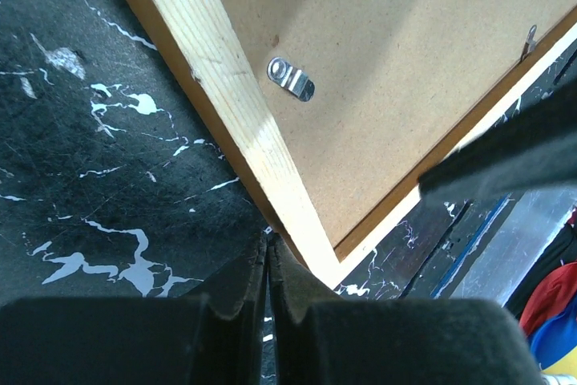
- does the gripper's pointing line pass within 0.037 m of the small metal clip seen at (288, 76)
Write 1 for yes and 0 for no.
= 0
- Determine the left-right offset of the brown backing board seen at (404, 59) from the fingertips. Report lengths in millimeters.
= right by 59
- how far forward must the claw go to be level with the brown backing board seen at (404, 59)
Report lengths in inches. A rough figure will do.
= 2
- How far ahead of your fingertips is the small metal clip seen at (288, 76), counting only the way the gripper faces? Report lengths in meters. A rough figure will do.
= 0.02
